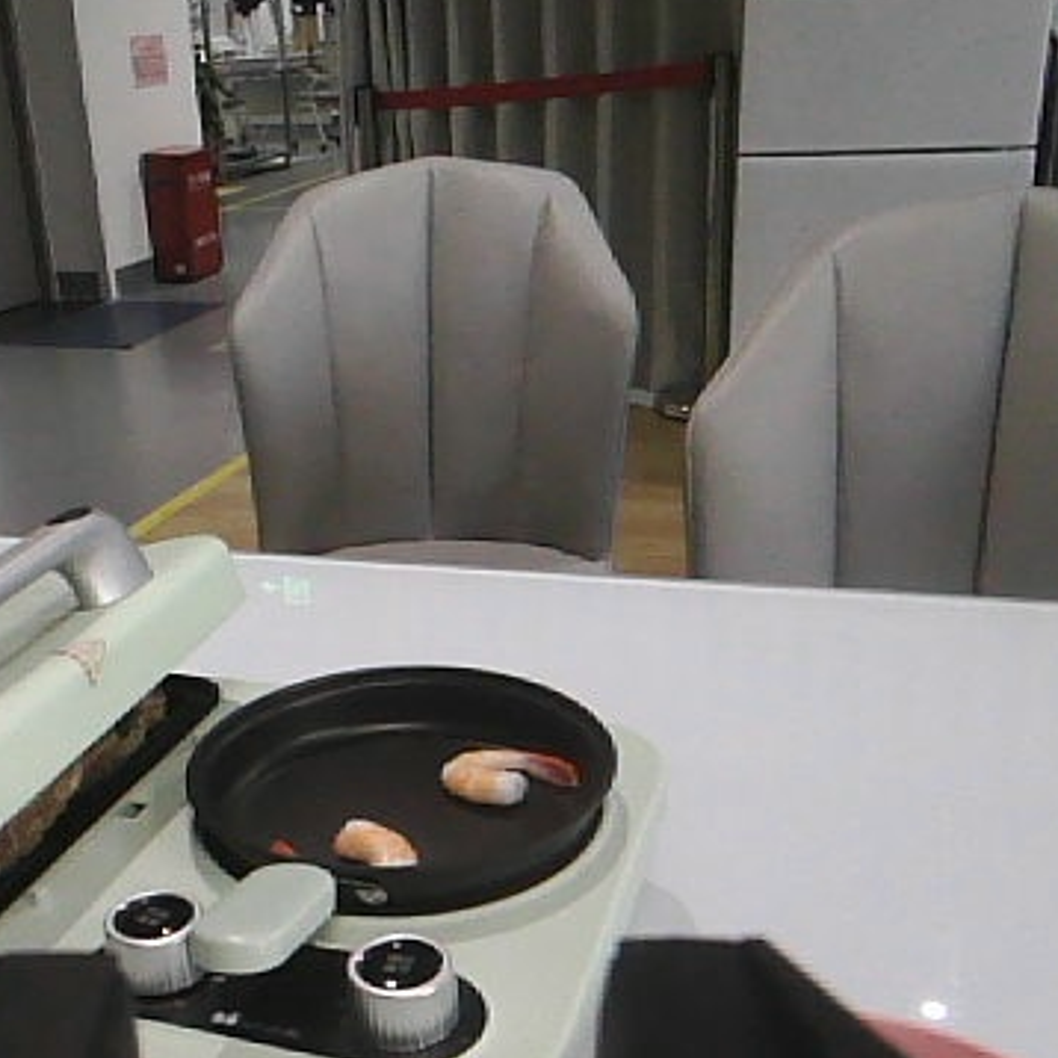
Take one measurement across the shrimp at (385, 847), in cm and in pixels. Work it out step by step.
Real size ≈ 3.0 cm
Endpoints: (338, 833), (417, 857)
Apparent size = √((417 - 338)² + (857 - 833)²) = 83 px
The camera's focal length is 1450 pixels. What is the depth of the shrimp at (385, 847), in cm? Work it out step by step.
Distance from the camera = focal length × real size / apparent size = 1450 × 3.0 / 83 = 52.4 cm
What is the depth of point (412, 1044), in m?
0.427
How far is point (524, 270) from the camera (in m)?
1.749
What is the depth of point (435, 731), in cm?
61.8
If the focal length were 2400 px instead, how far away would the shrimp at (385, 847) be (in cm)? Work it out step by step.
Distance from the camera = focal length × real size / apparent size = 2400 × 3.0 / 83 = 86.7 cm
